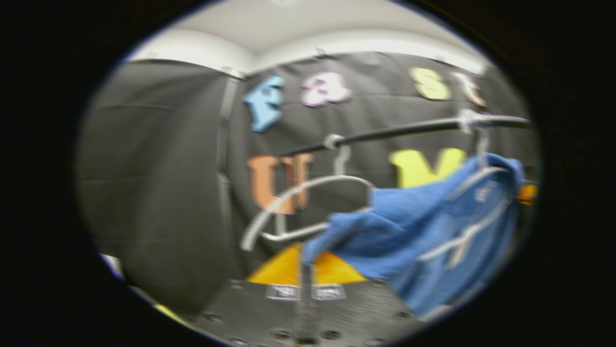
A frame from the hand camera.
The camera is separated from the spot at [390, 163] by 48.3 cm.
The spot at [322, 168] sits 55.6 cm from the camera.
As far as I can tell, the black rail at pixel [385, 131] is 20.1 cm from the camera.
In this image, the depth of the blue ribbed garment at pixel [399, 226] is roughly 10.8 cm.
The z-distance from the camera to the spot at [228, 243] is 64.3 cm.
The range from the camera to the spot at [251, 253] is 69.6 cm.
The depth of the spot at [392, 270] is 9.8 cm.
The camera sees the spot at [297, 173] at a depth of 41.7 cm.
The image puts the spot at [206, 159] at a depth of 61.7 cm.
